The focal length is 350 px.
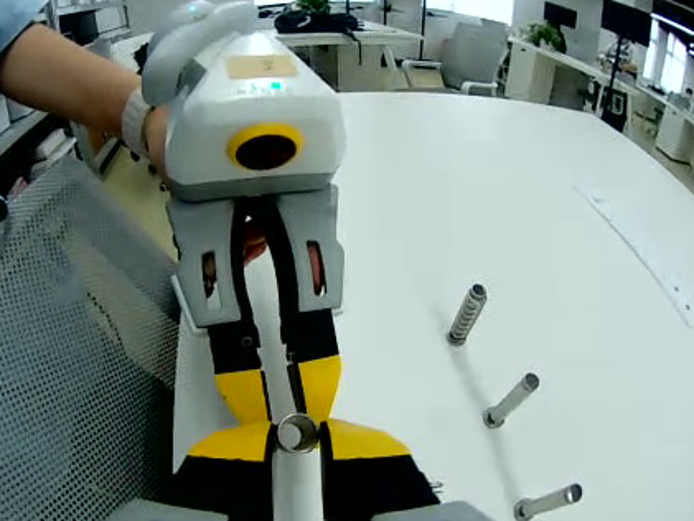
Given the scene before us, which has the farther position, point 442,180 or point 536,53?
point 536,53

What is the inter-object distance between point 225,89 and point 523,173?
52.8cm

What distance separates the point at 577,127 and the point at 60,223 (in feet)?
3.573

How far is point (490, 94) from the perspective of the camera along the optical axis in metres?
1.718

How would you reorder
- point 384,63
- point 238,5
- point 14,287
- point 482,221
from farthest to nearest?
point 384,63 > point 482,221 > point 14,287 > point 238,5

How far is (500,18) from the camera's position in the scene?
3.882m

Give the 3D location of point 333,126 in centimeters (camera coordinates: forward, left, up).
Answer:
(12.4, 0.4, 5.0)

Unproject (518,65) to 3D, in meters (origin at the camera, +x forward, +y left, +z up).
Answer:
(3.089, -1.979, 2.126)

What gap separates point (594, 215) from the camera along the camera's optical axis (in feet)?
1.433

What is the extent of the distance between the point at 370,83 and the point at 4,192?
2.601 m

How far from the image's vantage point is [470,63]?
2.072 metres

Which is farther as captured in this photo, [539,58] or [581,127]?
[539,58]

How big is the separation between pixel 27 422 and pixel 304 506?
0.181 metres

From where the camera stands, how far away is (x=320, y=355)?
0.158 m

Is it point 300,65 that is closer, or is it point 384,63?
point 300,65

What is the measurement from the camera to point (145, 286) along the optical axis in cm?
29.1

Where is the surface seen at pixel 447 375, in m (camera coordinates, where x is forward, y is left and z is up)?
(0.253, -0.080, -0.088)

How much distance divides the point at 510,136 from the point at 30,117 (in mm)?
2010

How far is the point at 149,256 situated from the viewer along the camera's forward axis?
29.2 cm

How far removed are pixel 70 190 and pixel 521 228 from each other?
0.476m

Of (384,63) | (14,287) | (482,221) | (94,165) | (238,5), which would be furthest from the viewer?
(384,63)

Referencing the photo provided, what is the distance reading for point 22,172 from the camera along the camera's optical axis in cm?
118.7

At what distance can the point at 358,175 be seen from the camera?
459 mm
